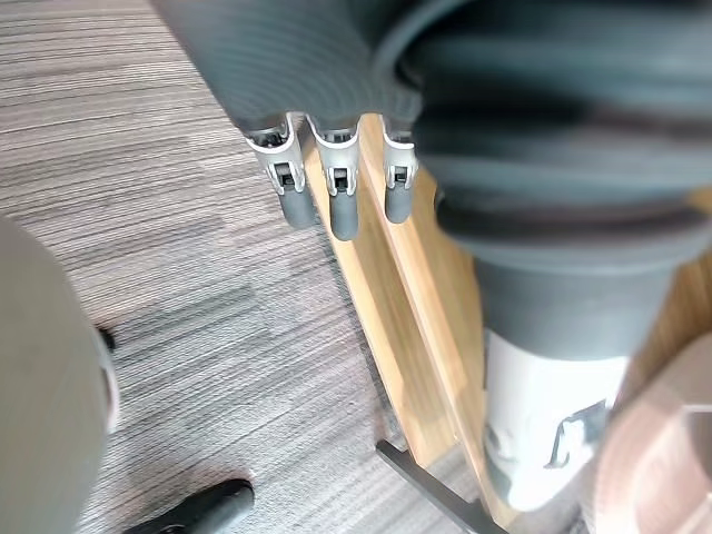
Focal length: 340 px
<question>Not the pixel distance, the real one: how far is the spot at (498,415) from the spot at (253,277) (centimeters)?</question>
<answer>51.1 cm</answer>
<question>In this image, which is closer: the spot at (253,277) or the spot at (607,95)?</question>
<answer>the spot at (607,95)</answer>
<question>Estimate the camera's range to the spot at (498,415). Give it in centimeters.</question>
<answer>6.8 cm</answer>
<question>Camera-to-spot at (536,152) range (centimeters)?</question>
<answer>4.4 cm</answer>
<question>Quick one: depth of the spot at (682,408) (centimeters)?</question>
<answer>21.2 cm</answer>
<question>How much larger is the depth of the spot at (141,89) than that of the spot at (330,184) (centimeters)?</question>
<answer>33.9 cm</answer>
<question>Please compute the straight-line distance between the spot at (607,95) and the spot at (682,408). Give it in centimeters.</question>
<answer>26.5 cm</answer>
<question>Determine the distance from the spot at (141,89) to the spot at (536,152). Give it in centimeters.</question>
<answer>61.4 cm</answer>
